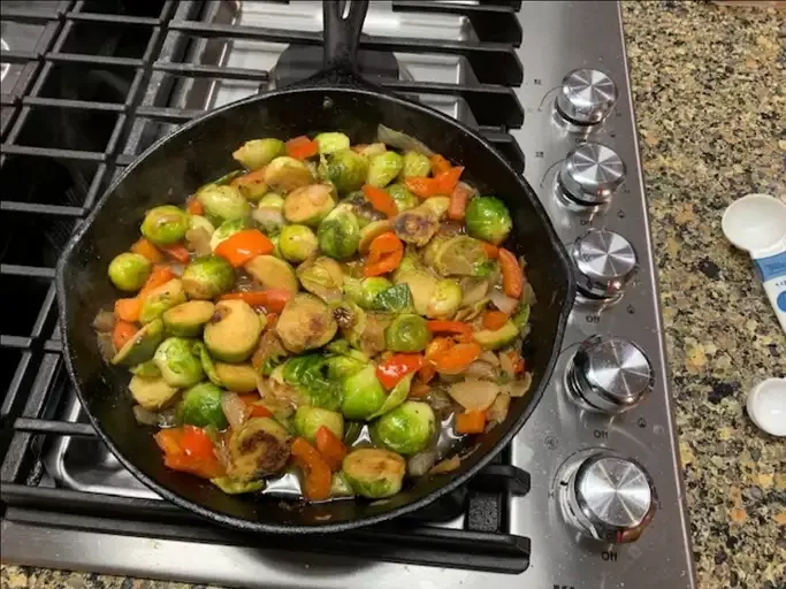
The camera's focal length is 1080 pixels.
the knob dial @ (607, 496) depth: 22.9 in
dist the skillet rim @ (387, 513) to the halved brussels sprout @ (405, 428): 3.1 in
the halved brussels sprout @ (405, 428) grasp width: 1.2 in
